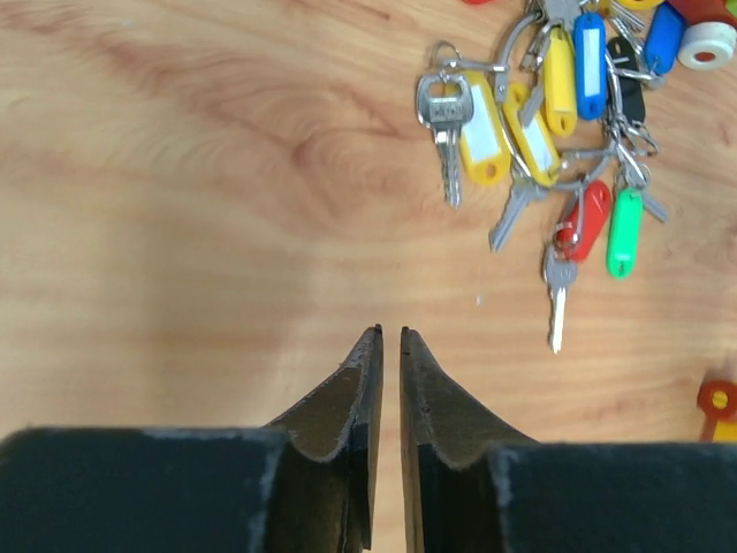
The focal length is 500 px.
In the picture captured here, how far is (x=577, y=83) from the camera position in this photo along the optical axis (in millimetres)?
232

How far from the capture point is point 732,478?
0.031 m

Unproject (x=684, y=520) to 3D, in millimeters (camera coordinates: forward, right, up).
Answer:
(29, 19, -15)

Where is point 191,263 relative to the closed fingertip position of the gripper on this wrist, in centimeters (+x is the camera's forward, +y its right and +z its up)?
(1.5, -6.4, 2.3)

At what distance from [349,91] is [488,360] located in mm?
130

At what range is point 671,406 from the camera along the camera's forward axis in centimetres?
30.0

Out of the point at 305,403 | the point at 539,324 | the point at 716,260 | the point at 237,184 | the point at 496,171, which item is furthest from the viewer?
the point at 716,260

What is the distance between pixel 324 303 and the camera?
0.187m

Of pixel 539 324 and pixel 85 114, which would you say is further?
pixel 539 324

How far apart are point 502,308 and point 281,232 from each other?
11.0cm

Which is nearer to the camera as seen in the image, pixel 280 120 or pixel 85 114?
pixel 85 114

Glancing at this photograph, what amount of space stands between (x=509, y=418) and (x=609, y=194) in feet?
0.412

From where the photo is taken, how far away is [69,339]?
150 mm

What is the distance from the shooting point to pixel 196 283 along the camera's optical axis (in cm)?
16.5

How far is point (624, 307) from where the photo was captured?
0.270 m

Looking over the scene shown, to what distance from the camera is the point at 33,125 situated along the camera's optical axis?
0.142m

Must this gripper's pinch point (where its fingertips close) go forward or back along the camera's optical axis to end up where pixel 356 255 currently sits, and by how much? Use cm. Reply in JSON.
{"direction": "forward", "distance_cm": 4.3}

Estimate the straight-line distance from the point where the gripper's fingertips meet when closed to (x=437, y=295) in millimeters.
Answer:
66

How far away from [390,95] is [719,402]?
287mm

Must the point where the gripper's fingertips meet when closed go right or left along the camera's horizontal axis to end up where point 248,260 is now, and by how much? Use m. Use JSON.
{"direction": "left", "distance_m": 0.048}

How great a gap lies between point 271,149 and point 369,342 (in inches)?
3.22

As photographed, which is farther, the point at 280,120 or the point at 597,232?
the point at 597,232

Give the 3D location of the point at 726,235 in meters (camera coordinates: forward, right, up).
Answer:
(0.316, 0.238, 0.027)

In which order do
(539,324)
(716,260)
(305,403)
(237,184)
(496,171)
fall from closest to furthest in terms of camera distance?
(305,403) < (237,184) < (496,171) < (539,324) < (716,260)

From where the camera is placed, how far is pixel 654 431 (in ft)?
0.965

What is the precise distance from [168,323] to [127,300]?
1.4 cm

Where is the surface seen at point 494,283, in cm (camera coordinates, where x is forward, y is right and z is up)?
(22.5, 5.8, -0.3)
